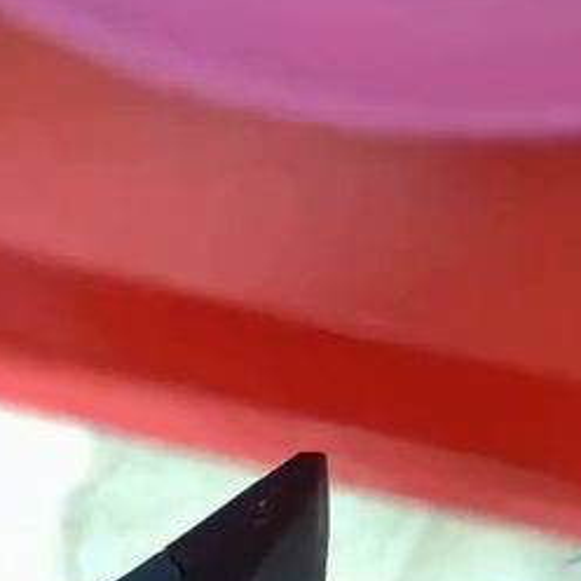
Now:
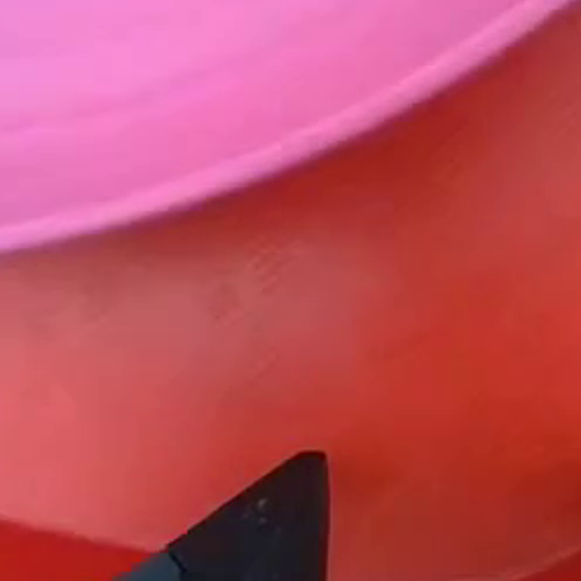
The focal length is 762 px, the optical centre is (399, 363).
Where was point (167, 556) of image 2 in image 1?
on the gripper
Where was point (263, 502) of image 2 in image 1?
on the gripper
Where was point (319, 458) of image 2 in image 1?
on the gripper
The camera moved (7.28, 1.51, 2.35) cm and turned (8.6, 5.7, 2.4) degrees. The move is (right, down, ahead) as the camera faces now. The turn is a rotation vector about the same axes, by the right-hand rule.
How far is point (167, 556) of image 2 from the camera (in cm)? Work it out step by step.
In image 1: it moves with the camera, so can't triangulate
Estimated depth ≈ 7.3 cm
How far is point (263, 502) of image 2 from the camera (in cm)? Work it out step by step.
In image 1: it moves with the camera, so can't triangulate
Estimated depth ≈ 8.6 cm
